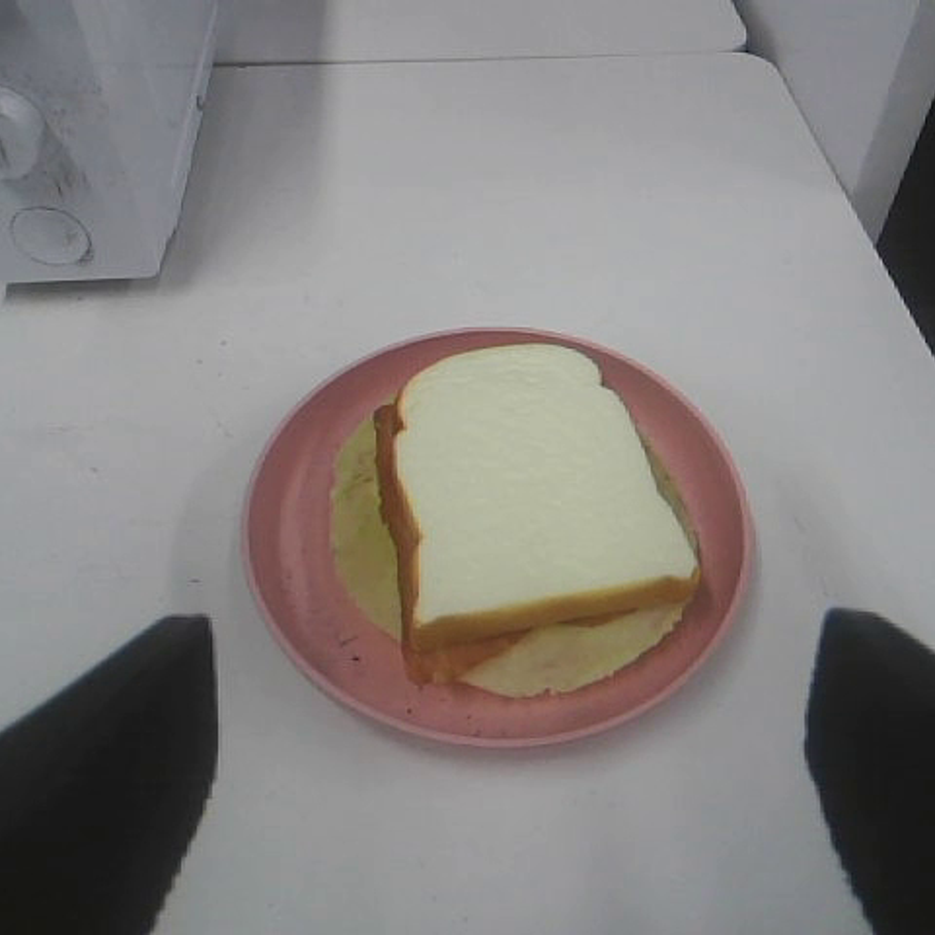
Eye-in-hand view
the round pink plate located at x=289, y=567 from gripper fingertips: 292 mm
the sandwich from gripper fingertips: 255 mm
